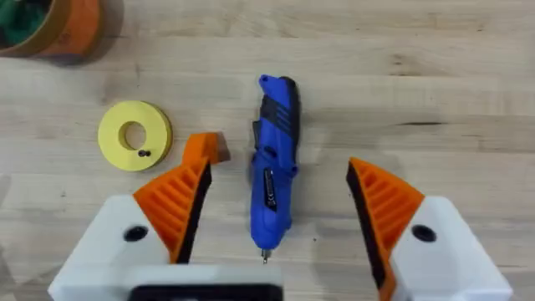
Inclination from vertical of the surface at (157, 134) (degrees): 89
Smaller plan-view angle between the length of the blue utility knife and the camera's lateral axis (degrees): 88
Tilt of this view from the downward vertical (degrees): 5
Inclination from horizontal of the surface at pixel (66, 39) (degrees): 86
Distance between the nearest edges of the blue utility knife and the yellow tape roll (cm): 10.4
